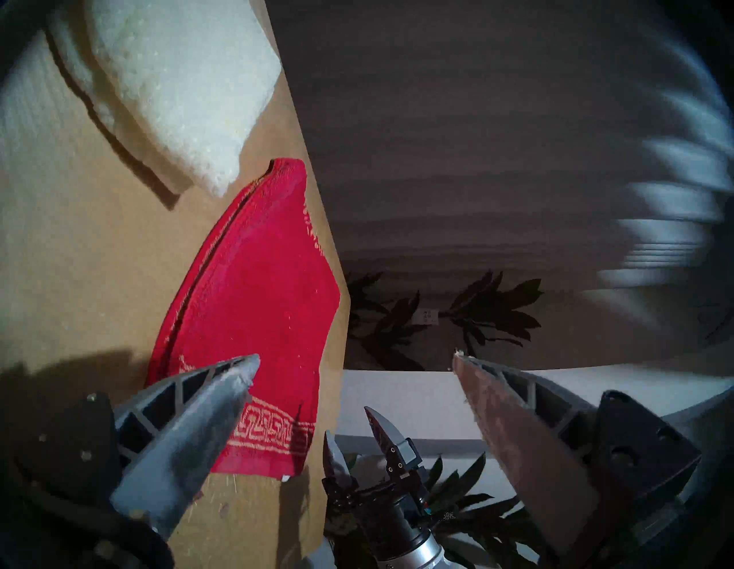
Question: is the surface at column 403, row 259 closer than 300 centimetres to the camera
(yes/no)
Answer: Yes

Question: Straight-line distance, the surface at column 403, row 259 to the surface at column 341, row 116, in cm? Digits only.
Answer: 72.6

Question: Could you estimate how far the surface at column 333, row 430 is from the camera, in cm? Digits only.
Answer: 61.1

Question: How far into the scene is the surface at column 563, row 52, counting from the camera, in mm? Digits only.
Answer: 657

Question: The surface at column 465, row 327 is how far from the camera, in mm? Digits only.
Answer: 1331

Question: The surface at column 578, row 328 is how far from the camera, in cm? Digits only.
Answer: 145.0

